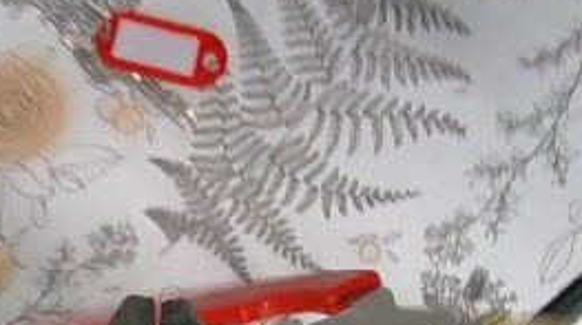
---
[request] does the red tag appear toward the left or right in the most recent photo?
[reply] Left
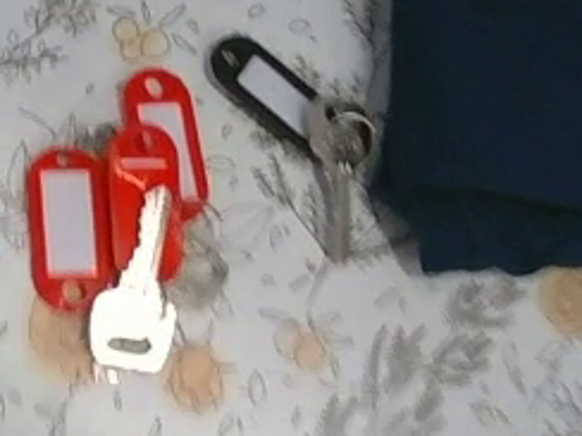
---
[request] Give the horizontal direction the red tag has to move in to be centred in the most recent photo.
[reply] Right
